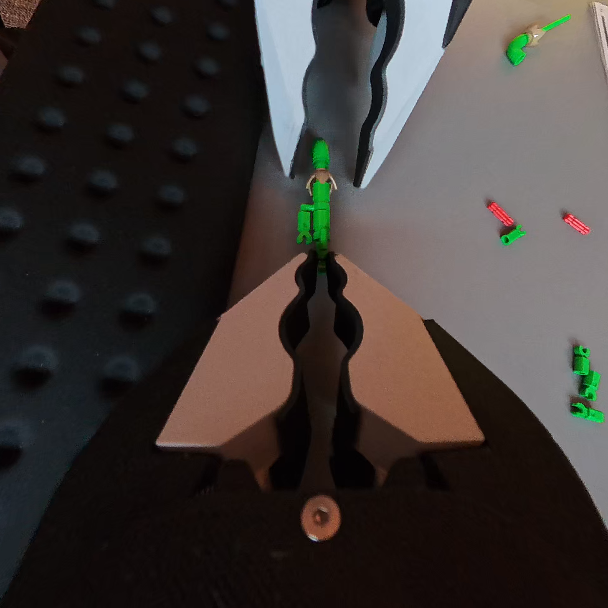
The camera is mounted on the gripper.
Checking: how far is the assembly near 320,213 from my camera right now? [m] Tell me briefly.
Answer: Approximately 0.14 meters.
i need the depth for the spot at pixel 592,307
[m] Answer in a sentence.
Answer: That's 0.17 meters.
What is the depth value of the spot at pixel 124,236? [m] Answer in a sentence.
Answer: It's 0.12 meters away.
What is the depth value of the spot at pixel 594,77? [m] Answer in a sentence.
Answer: It's about 0.22 meters away.
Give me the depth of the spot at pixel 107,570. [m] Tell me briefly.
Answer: About 0.05 meters.
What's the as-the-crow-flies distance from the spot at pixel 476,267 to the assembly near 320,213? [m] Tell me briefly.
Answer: 0.09 meters or so.
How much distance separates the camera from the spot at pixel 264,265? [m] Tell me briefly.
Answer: Maybe 0.15 meters.
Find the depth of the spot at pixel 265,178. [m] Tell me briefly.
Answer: About 0.16 meters.
